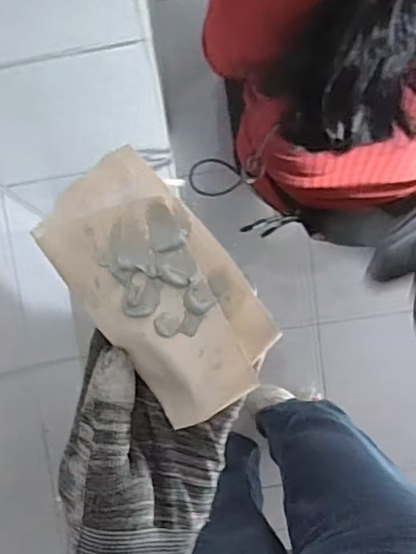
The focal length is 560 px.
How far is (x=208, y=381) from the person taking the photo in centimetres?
26.0

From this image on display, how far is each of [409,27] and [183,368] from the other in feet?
1.623

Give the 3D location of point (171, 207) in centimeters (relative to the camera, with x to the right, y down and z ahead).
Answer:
(-1.7, -2.9, 26.5)

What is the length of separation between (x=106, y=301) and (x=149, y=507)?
98 mm

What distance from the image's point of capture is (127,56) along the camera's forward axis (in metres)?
0.861

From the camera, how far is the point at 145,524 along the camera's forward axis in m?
0.237

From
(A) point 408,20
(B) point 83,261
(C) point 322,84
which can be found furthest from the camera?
(C) point 322,84

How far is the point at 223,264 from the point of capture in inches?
10.51

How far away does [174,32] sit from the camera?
1.461 meters

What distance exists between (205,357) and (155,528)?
0.085 m

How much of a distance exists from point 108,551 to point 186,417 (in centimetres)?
7.2

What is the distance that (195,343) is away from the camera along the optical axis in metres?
0.261

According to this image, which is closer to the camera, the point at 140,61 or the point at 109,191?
the point at 109,191

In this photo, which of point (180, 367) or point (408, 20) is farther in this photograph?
point (408, 20)

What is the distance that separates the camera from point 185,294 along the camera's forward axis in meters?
0.262

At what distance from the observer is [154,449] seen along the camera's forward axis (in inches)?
10.37

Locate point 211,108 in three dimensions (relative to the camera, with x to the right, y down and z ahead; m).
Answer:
(0.002, -0.414, 1.569)

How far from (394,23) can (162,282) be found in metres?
0.462

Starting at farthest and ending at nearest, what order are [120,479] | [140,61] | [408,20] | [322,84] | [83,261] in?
[140,61]
[322,84]
[408,20]
[83,261]
[120,479]

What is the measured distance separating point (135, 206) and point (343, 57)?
1.534 ft

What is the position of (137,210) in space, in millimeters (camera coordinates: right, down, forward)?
(-32, -27, 262)

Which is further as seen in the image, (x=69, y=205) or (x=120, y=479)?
(x=69, y=205)

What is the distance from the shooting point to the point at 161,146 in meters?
0.975
